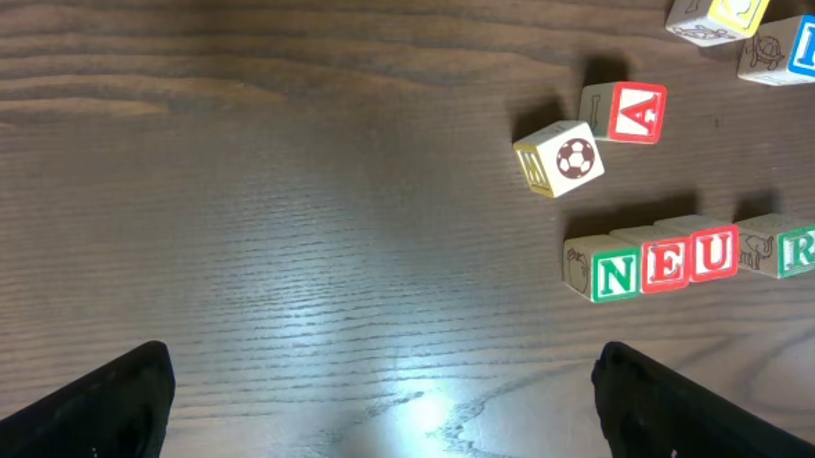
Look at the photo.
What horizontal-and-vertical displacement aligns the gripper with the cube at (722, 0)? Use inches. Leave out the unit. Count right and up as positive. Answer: (+6.9, +2.7)
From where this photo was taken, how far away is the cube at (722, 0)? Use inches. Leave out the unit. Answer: 8.9
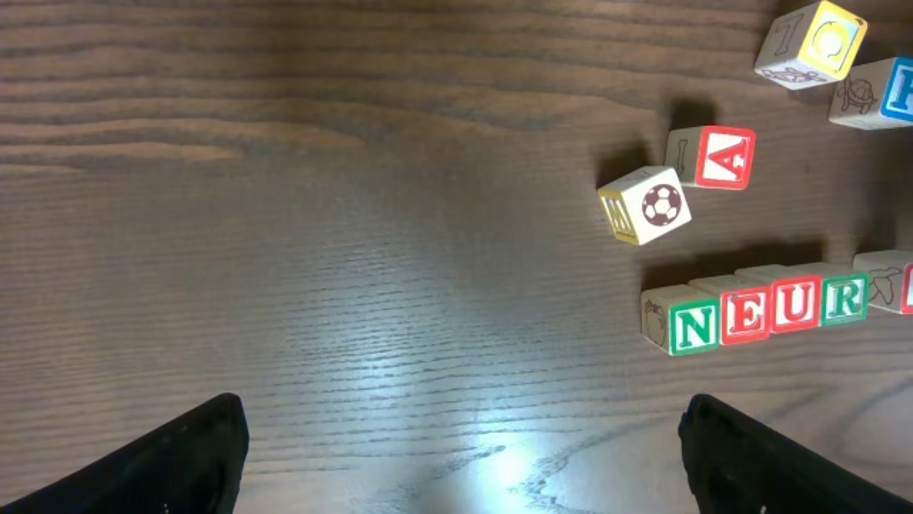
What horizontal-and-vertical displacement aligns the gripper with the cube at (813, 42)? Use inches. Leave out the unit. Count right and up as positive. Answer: (+6.9, +2.7)
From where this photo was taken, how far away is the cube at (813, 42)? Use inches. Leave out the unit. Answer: 8.9
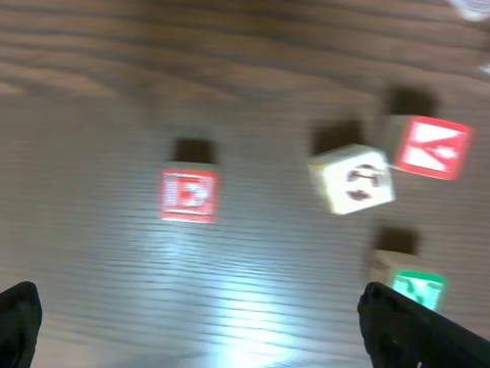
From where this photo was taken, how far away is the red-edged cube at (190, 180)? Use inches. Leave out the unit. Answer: 7.4
